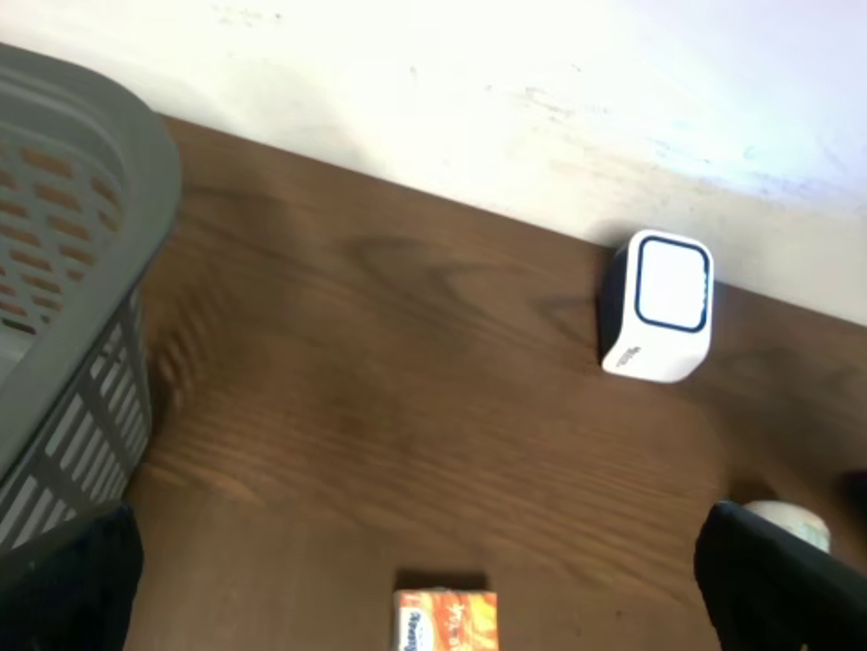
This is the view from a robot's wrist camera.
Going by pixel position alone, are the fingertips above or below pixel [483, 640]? The fingertips appear above pixel [483, 640] in the 2D image.
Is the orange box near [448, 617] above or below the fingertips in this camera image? The orange box near [448, 617] appears below the fingertips in the camera image.
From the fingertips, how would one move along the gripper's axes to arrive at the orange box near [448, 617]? Move 2.4 centimeters to the right, 28.6 centimeters down and 20.4 centimeters forward.
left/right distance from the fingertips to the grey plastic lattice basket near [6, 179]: Maybe 22.0 centimeters to the left.
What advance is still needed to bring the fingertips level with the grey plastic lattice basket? 24.4 centimeters more.
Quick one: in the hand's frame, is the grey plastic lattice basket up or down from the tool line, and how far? Target offset 0.5 centimeters up.
